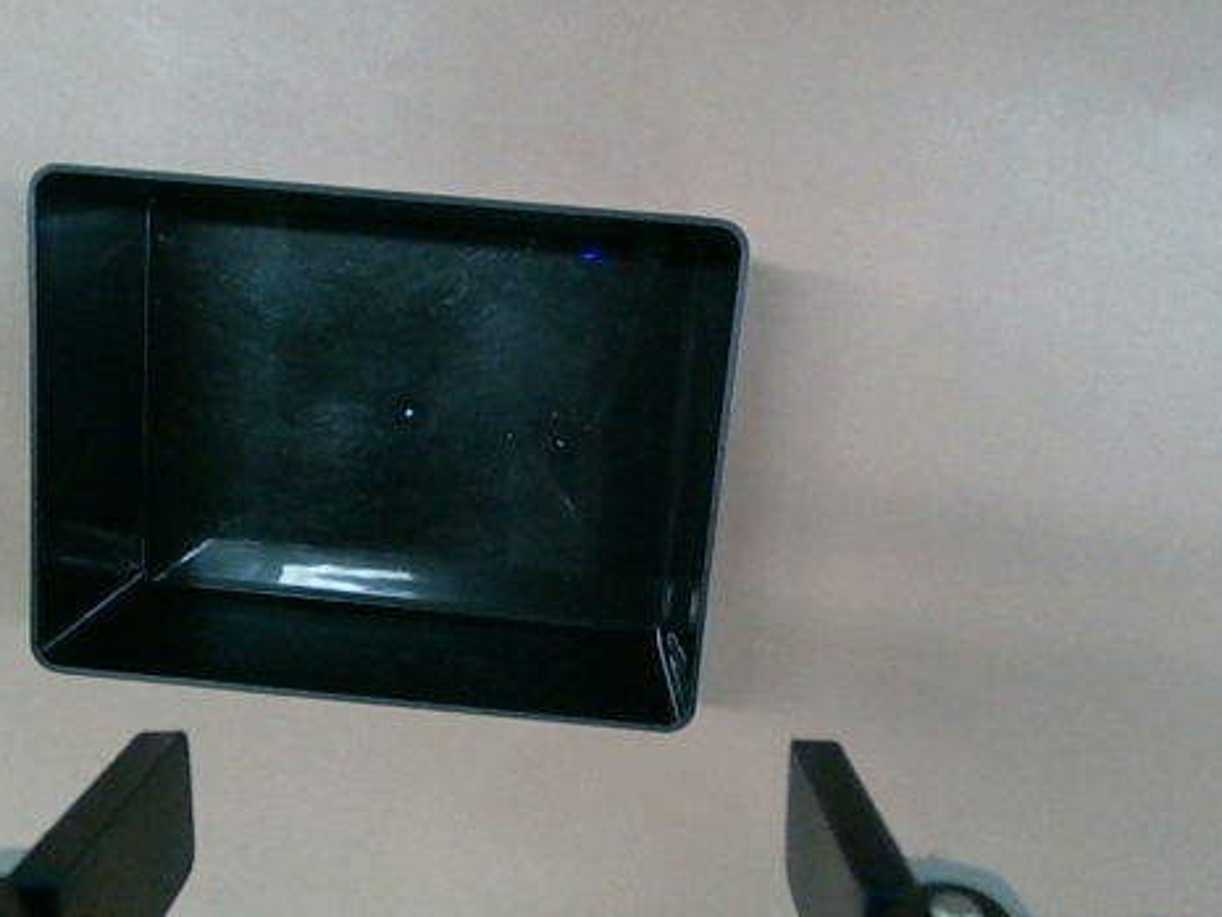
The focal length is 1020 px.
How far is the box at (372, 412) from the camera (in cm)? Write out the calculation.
Physical span ~ 25.2 cm
Edges: (349, 696), (391, 196)
Span in pixels = sqrt((391 - 349)**2 + (696 - 196)**2) = 502 px
Depth = focal length * physical span / span in pixels = 1020 * 25.2 / 502 = 51.2 cm
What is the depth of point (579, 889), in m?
0.605
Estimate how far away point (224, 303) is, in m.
0.560
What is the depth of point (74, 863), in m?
0.115
